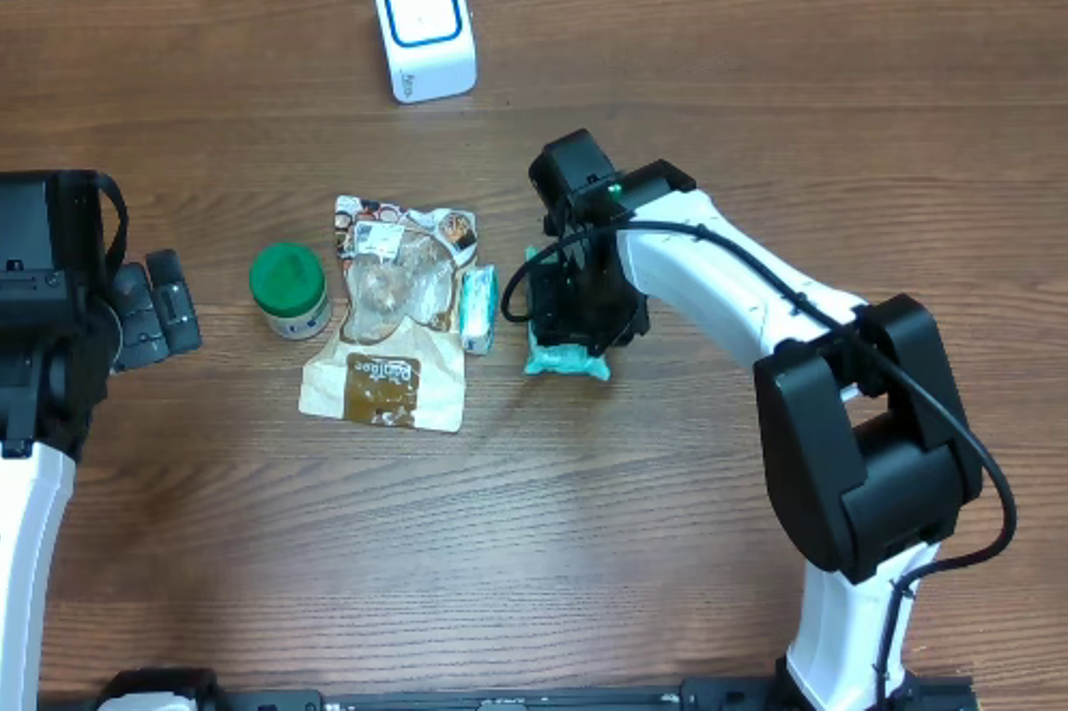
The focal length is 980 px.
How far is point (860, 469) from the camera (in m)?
0.493
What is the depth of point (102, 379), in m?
0.495
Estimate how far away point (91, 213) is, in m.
0.522
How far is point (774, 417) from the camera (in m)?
0.501
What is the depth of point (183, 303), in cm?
65.0
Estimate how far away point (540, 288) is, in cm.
83.9
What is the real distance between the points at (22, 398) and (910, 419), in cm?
44.0
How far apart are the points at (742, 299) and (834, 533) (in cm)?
13.5
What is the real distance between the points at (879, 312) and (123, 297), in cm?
44.4
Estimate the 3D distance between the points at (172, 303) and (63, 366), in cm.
20.2
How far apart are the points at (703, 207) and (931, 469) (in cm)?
21.5
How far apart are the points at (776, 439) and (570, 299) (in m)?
0.315
